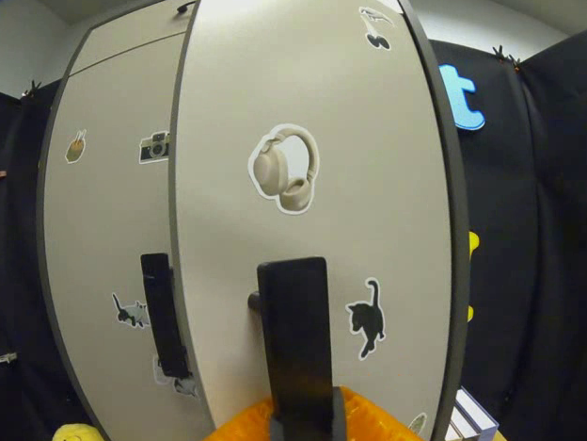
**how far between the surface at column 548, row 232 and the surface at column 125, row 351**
37.7 cm

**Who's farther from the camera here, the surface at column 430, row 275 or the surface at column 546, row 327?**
The surface at column 546, row 327

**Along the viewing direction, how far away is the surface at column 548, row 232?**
23.8 cm

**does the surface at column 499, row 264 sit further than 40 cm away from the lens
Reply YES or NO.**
NO

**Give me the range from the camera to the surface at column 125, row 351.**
10.4 cm

